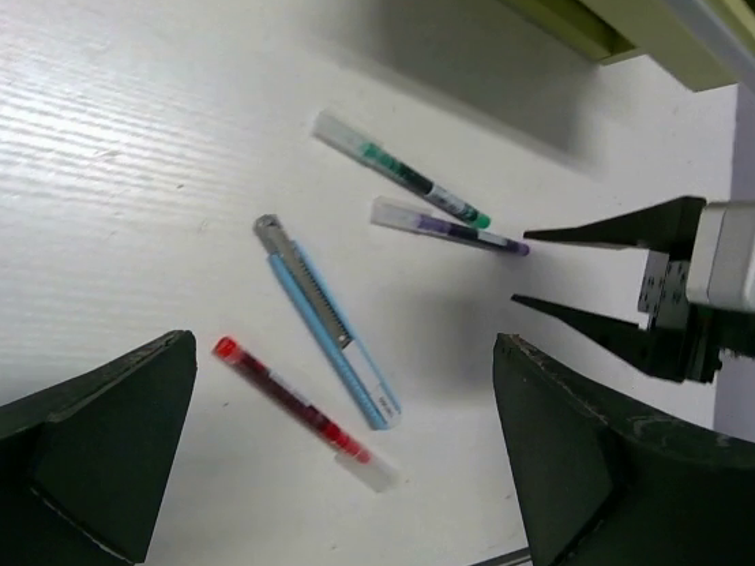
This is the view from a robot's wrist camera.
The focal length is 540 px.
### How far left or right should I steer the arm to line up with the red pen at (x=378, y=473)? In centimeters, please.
Right by 1.6 centimeters.

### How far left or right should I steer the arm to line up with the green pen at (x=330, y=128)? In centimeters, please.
Left by 1.2 centimeters.

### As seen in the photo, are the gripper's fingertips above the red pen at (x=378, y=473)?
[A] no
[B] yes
[B] yes

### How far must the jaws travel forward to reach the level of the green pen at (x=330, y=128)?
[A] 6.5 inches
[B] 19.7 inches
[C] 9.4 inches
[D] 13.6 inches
[A] 6.5 inches

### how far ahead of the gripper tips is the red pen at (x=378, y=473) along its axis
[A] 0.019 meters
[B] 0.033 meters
[B] 0.033 meters

